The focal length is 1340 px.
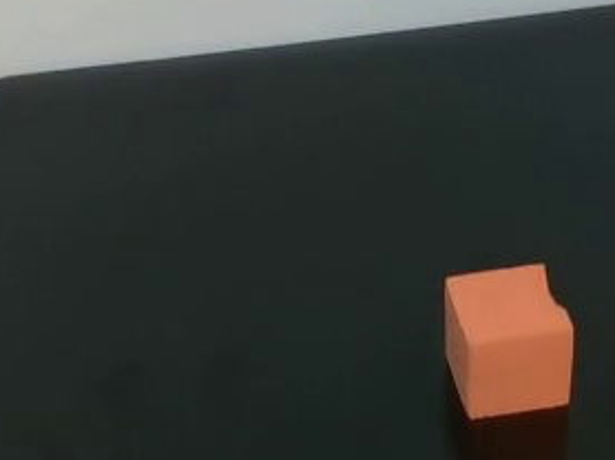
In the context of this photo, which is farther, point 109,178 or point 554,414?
point 109,178

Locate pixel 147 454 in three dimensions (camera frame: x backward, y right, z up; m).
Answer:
(-0.490, -0.059, -0.082)

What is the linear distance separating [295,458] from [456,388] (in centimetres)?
7.0

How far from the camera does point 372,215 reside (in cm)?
60.7

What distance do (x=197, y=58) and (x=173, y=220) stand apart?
0.502 ft

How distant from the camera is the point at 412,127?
26.22 inches

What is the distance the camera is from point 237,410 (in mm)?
506

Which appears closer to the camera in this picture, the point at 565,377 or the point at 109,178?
the point at 565,377

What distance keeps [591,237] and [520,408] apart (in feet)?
0.379

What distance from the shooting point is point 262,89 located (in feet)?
2.320

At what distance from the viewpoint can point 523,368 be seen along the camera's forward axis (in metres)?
0.485

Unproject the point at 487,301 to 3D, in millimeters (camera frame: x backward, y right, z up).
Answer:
(-496, 67, -27)

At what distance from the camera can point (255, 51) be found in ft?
2.425

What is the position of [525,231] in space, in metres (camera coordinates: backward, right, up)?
(-0.588, 0.095, 0.000)

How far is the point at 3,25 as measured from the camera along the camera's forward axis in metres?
0.738

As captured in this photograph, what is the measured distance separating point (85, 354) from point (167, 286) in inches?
2.03

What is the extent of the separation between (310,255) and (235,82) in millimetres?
161

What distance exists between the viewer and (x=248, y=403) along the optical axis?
20.05 inches

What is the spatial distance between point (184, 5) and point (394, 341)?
28.2cm

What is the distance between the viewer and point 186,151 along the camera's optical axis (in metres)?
0.661
